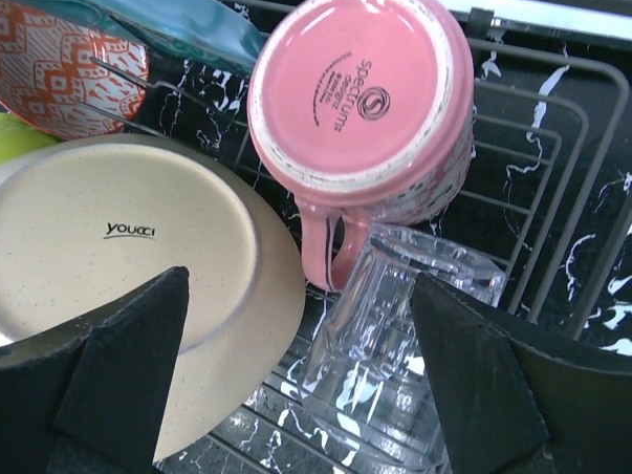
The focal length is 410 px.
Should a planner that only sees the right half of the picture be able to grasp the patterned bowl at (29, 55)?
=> No.
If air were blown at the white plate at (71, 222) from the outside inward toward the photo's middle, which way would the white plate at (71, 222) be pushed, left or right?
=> Right.
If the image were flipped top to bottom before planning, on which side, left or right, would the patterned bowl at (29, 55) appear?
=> Left.
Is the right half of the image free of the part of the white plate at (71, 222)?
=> Yes.
